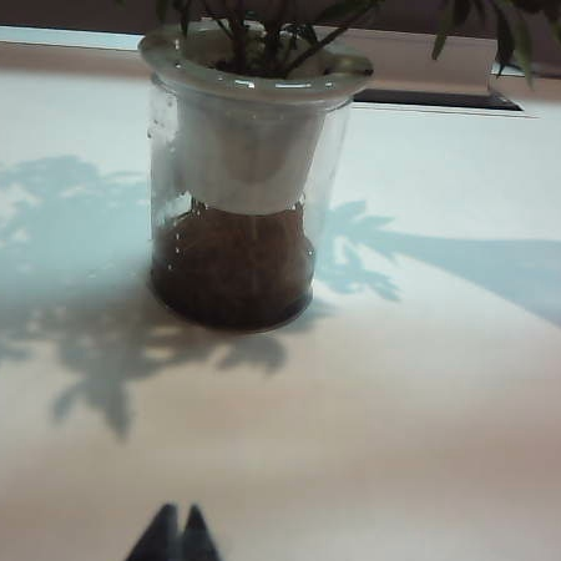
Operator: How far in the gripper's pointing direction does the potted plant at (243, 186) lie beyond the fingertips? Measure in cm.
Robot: 20.5 cm
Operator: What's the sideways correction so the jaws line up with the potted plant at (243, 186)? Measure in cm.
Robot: 1.1 cm to the right
